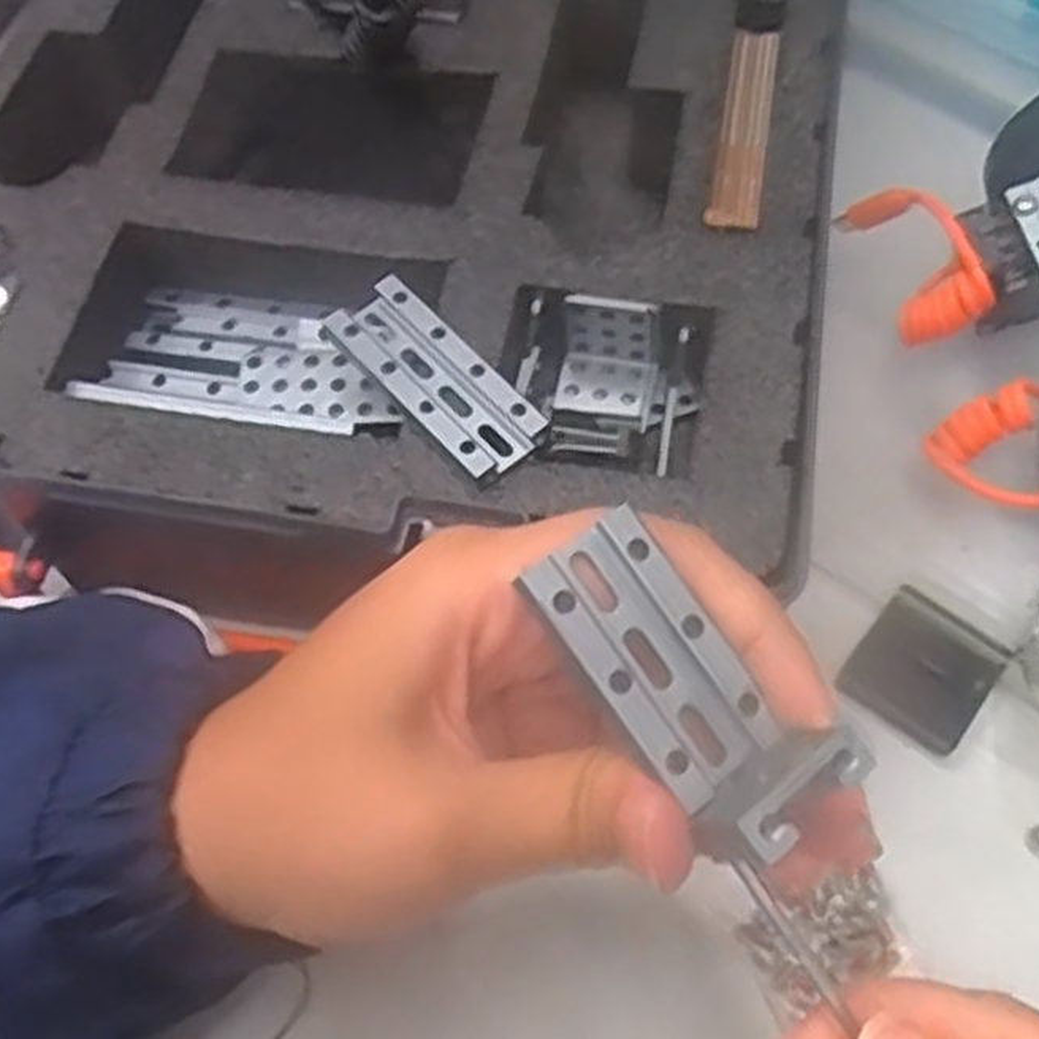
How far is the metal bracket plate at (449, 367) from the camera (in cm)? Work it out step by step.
Edges: (364, 304), (523, 461)
Actual size ≈ 5.7 cm
Size in the image = √((523 − 364)² + (461 − 304)²) = 223 px
Focal length ≈ 1120 px
Depth = focal length × actual size / size in the image = 1120 × 5.7 / 223 = 28.6 cm
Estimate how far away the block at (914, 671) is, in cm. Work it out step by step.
Edges: (864, 633), (981, 707)
Actual size ≈ 4.0 cm
Size in the image = √((981 − 864)² + (707 − 633)²) = 138 px
Depth = focal length × actual size / size in the image = 1120 × 4.0 / 138 = 32.5 cm
